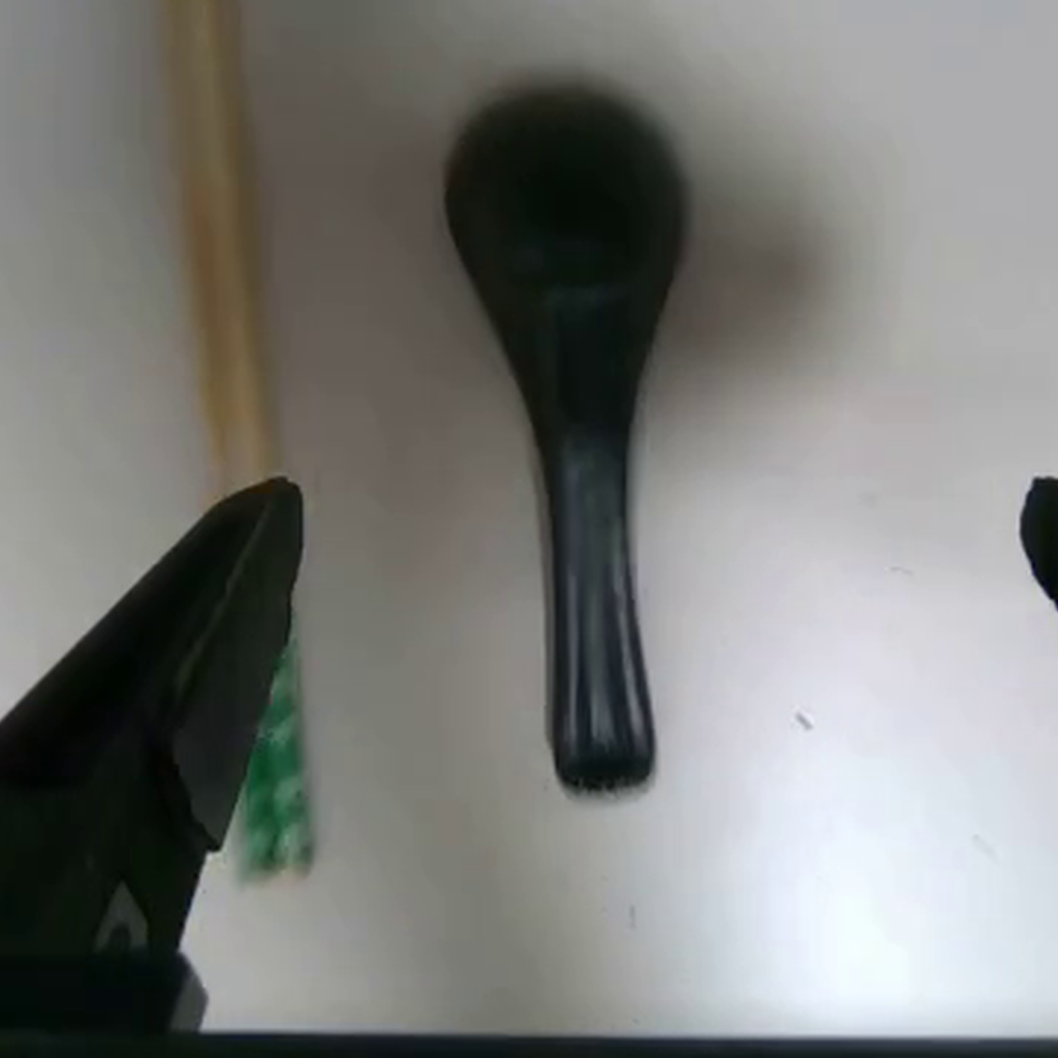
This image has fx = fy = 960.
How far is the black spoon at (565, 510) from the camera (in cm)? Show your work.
Actual span ~ 14.4 cm
Opposite edges: (565, 89), (565, 783)
Span in the image = 783 - 89 = 694 px
Distance from the camera = focal length * actual span / span in the image = 960 * 14.4 / 694 = 19.9 cm
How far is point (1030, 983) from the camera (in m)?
0.223
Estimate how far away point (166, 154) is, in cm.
19.5
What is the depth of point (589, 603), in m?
0.203
